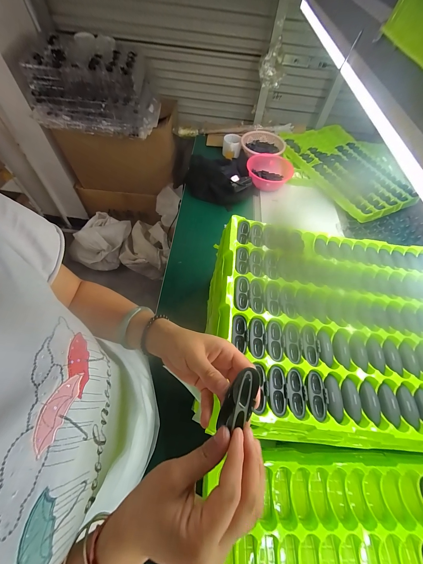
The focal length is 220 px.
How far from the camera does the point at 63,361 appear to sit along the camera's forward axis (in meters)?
0.181

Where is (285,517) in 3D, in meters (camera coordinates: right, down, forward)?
(0.117, 0.371, 0.340)

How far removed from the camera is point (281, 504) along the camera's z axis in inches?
13.83

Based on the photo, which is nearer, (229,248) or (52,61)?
(229,248)

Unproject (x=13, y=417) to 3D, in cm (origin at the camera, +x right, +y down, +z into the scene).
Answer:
(-13.3, 9.2, 14.6)

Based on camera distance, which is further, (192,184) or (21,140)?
(21,140)

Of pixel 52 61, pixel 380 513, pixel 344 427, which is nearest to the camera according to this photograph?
pixel 344 427

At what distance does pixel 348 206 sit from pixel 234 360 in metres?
0.839

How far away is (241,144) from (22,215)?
98.6cm

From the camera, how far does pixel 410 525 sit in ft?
1.101

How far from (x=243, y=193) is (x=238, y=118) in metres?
0.731

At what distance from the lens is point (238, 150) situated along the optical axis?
100.0 cm

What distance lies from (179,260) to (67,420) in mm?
585

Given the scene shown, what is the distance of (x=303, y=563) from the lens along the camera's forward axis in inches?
12.69

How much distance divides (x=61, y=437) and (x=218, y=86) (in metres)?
1.553

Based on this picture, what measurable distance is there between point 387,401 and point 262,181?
0.797 m

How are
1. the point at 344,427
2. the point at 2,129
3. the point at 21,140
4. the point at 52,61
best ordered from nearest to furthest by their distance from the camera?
1. the point at 344,427
2. the point at 52,61
3. the point at 2,129
4. the point at 21,140

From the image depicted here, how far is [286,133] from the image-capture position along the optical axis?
3.527 feet

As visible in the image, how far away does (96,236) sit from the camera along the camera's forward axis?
50.55 inches

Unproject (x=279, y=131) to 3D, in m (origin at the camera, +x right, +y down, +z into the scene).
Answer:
(0.344, -0.763, 1.099)

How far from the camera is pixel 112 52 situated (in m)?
0.995

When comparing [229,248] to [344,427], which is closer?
[344,427]

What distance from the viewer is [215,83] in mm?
1157
